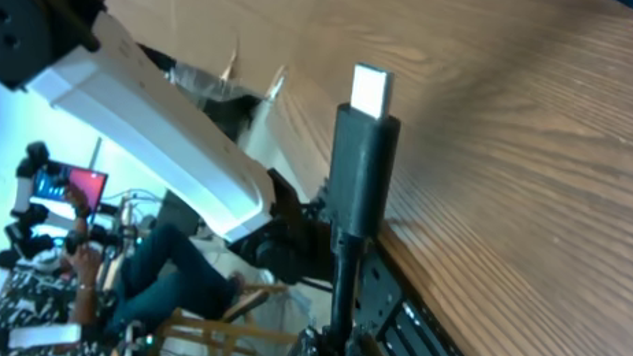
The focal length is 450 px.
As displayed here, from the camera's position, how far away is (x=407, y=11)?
59.5cm

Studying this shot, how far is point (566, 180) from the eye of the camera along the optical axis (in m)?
0.321

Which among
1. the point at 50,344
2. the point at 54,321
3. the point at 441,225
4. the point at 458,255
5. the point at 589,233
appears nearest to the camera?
the point at 589,233

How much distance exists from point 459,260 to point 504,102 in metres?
0.151

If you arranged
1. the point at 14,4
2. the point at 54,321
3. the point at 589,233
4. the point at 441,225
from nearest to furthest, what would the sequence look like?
the point at 14,4, the point at 589,233, the point at 441,225, the point at 54,321

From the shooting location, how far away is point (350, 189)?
8.7 centimetres

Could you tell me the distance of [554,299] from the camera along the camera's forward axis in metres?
0.302

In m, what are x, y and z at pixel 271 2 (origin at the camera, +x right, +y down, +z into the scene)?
(-0.088, -0.354, 0.912)

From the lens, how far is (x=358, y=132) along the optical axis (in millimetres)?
84

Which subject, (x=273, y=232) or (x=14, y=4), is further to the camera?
(x=273, y=232)

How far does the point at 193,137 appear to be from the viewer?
33.8 cm

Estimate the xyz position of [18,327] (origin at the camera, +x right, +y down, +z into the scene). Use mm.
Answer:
(-1070, 542, 1651)

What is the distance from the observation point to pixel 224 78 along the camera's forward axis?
96.1 cm

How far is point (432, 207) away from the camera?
440mm

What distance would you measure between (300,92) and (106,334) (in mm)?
1278

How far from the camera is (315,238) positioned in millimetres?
440

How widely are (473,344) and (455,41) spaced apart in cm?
32.0

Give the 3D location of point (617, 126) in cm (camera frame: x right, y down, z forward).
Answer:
(21.3, -3.7, 29.9)

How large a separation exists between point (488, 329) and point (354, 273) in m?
0.301

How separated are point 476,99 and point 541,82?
0.072 meters

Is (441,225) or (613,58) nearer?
(613,58)

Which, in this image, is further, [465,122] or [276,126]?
[276,126]

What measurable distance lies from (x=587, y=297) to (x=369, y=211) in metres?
0.271
